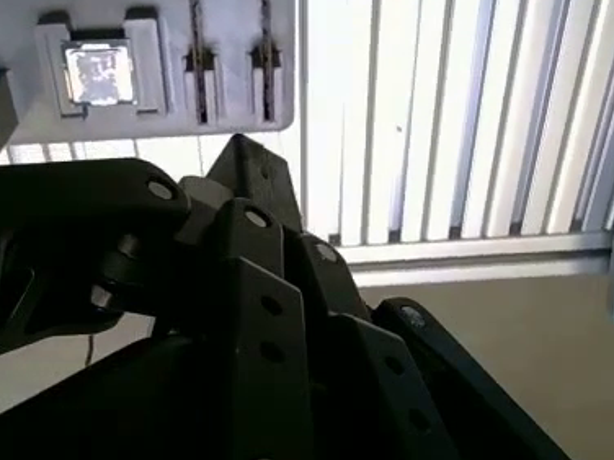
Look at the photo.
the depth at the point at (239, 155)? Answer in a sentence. The distance between the lens and the point at (239, 155) is 14.9 centimetres.
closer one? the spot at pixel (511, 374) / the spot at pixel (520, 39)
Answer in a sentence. Measured from the camera, the closer of the spot at pixel (511, 374) and the spot at pixel (520, 39) is the spot at pixel (520, 39).
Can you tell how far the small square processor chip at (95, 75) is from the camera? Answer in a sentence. The camera depth at the small square processor chip at (95, 75) is 33.1 centimetres.
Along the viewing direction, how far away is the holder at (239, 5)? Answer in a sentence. Along the camera's viewing axis, the holder at (239, 5) is 33.1 centimetres out.
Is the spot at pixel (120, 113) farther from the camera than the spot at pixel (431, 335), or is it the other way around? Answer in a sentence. Of the spot at pixel (120, 113) and the spot at pixel (431, 335), the camera is farther from the spot at pixel (120, 113).
